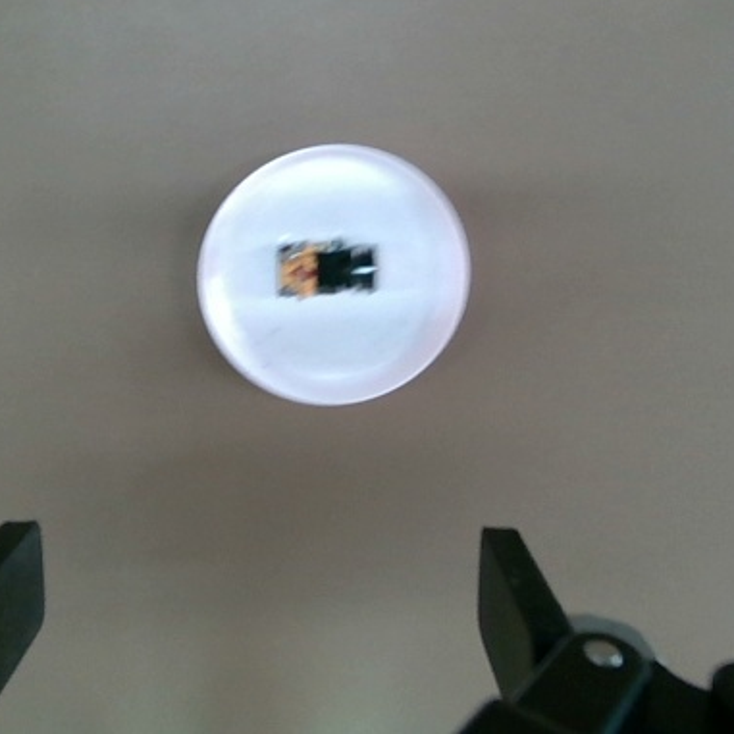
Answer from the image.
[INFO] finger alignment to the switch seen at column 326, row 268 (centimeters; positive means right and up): [2.1, 2.2]
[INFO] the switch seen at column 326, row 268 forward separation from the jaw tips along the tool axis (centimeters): 36.7
